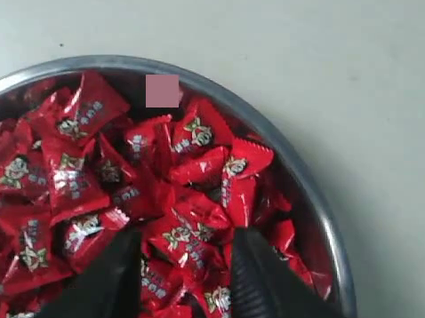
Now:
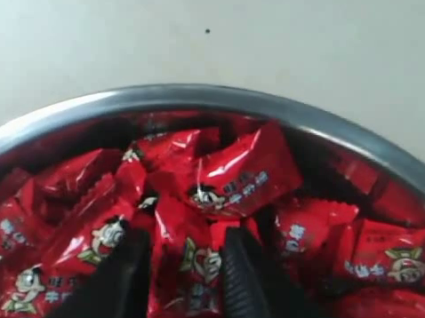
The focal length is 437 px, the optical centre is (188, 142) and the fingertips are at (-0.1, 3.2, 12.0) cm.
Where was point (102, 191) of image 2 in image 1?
[5, 142]
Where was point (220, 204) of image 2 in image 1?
[76, 127]
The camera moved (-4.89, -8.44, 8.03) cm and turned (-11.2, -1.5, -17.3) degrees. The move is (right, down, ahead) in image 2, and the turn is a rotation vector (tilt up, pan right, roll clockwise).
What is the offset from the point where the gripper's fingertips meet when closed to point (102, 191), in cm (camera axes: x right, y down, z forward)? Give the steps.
In image 1: (5, 142)
Lens distortion: small
Without the rotation = (5, 142) rotated by (11.2, 1.5, 17.3) degrees = (34, 3)
Shift in y = 3 − 191 = -188 px
Pixels from centre = 3 − 142 = -139 px
Depth = (focal length × move down − pixels from centre × move ahead) ÷ shift = (437 × (-8.44) − (-139) × 8.03) ÷ (-188) = (-3688.28 − (-1116.17)) ÷ (-188) = -2572.11 ÷ (-188) = 13.7 cm
Right of the camera = (x − centre x) × depth ÷ focal length = (102 − 188) × 13.7 ÷ 437 = -2.7 cm
Down from the camera = (y − centre y) × depth ÷ focal length = (191 − 142) × 13.7 ÷ 437 = 1.5 cm
From the fingertips = (right, down, depth) − fingertips = (-2.7, 1.5, 13.7) − (-0.1, 3.2, 12.0) = (-2.6, -1.7, 1.7) cm
Between the fingers? no
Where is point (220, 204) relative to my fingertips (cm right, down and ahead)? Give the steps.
In image 1: (76, 127)
Lens distortion: small
Without the rotation = (76, 127) rotated by (11.2, 1.5, 17.3) degrees = (107, 9)
Shift in y = 9 − 204 = -195 px
Pixels from centre = 9 − 142 = -133 px
Depth = (focal length × move down − pixels from centre × move ahead) ÷ shift = (437 × (-8.44) − (-133) × 8.03) ÷ (-195) = (-3688.28 − (-1067.99)) ÷ (-195) = -2620.29 ÷ (-195) = 13.4 cm
Right of the camera = (x − centre x) × depth ÷ focal length = (220 − 188) × 13.4 ÷ 437 = 1.0 cm
Down from the camera = (y − centre y) × depth ÷ focal length = (204 − 142) × 13.4 ÷ 437 = 1.9 cm
From the fingertips = (right, down, depth) − fingertips = (1.0, 1.9, 13.4) − (-0.1, 3.2, 12.0) = (1.1, -1.3, 1.4) cm
Between the fingers? no
